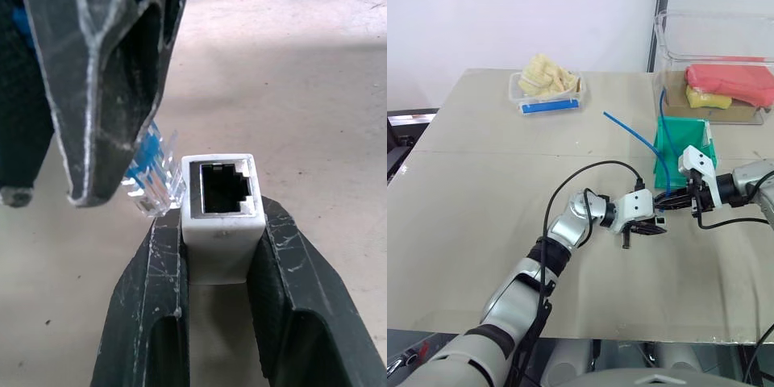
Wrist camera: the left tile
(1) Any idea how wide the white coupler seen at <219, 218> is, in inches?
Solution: Around 0.7 inches
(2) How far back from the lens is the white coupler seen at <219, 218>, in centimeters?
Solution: Around 6.8 centimeters
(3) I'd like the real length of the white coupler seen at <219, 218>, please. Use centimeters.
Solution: Around 3.4 centimeters
